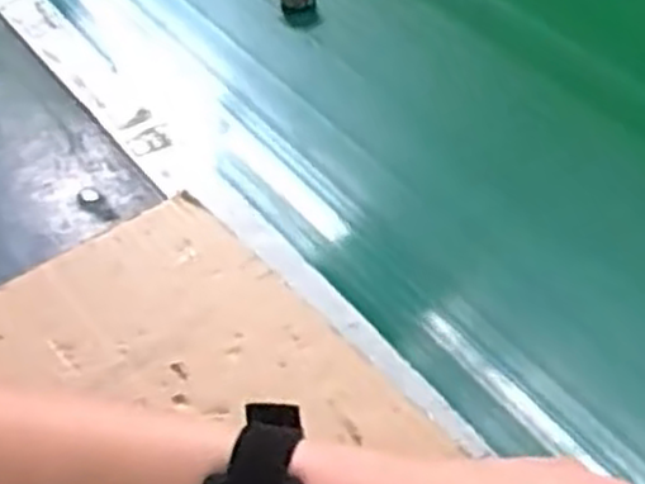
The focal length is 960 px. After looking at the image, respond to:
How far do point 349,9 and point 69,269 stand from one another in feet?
1.102

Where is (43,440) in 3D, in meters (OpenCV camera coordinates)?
(-0.104, 0.074, 0.355)

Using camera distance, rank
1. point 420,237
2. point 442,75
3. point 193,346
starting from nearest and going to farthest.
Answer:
point 193,346 < point 420,237 < point 442,75

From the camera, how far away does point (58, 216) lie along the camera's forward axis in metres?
0.562

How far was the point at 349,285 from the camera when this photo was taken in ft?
1.854

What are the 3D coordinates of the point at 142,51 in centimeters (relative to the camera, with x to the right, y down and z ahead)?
(-13.0, -13.8, 68.0)

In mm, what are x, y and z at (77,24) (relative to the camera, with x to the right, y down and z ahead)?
(-184, -163, 700)

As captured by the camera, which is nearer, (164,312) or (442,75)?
(164,312)

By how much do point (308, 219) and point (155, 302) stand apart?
123mm

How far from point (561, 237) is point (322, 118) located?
0.173m

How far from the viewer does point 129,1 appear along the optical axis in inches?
28.53

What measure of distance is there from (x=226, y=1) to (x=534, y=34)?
0.772ft

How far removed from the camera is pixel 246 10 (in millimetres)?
730

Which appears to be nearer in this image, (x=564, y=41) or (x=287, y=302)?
(x=287, y=302)

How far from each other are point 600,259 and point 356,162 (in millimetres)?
160

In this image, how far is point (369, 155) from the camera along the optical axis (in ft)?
2.114

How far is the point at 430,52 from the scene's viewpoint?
0.716m

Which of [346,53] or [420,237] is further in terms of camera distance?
[346,53]

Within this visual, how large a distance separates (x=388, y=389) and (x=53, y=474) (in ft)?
0.604

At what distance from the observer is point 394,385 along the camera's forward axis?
486 mm

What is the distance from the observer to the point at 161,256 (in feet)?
1.752

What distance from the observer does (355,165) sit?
2.086ft

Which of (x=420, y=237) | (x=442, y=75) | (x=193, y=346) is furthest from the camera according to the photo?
(x=442, y=75)
